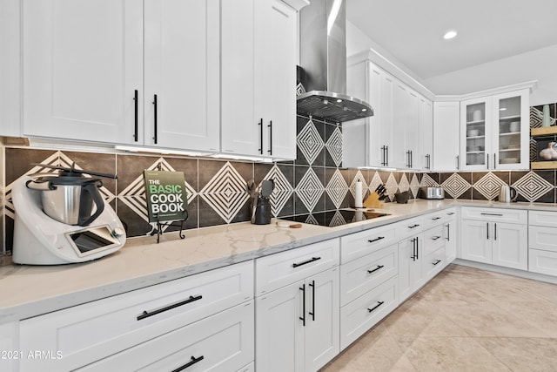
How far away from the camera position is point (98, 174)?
1.00 m

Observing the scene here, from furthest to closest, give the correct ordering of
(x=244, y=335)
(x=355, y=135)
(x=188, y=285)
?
1. (x=355, y=135)
2. (x=244, y=335)
3. (x=188, y=285)

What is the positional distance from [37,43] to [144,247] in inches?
34.6

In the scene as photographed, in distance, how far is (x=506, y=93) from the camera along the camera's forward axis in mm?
3496

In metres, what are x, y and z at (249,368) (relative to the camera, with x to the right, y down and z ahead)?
(-0.13, 0.83, 1.16)

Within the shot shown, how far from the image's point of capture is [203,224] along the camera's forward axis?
1.69 m

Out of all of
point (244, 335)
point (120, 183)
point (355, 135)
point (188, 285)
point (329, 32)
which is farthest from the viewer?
point (355, 135)

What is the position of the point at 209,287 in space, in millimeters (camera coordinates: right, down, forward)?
(-275, 405, 1012)

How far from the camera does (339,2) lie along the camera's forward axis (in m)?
2.30

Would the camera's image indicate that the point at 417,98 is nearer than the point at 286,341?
No

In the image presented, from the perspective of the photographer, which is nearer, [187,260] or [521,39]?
[187,260]

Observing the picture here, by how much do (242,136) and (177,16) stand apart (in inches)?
26.1

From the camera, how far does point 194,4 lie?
1301 millimetres

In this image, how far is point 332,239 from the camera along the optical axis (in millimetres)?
1577

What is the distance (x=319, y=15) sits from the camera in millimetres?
2215

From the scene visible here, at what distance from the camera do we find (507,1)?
100 inches

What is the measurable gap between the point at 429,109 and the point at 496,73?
3.71ft

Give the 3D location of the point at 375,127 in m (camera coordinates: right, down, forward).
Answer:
(1.03, -0.62, 2.71)

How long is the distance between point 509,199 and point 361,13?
323 centimetres

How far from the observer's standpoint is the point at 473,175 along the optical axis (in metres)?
4.01

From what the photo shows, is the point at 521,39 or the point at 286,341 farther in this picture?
the point at 521,39

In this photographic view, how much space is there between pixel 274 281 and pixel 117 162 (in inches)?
40.9

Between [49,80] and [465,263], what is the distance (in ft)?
15.5
